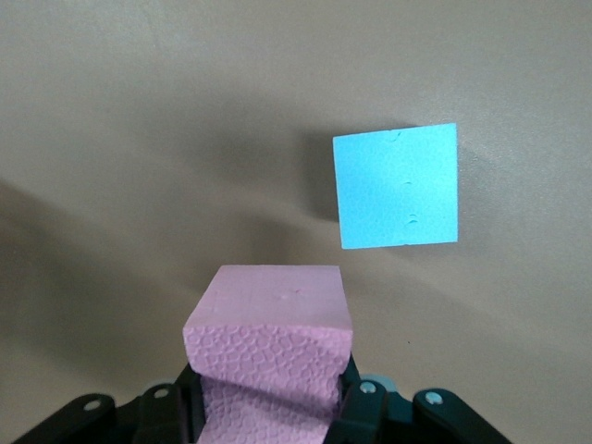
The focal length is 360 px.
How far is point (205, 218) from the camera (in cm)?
26.4
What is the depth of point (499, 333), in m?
0.246
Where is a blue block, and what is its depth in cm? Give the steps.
Location: (398, 175)
Edges: (338, 191), (457, 182)
Size in the image = sqrt((457 - 338)**2 + (191 - 182)**2) = 119 px
Physical size ~ 5.7 cm
Depth = focal length * physical size / size in the image = 360 * 5.7 / 119 = 17.2 cm
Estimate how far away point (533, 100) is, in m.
0.213
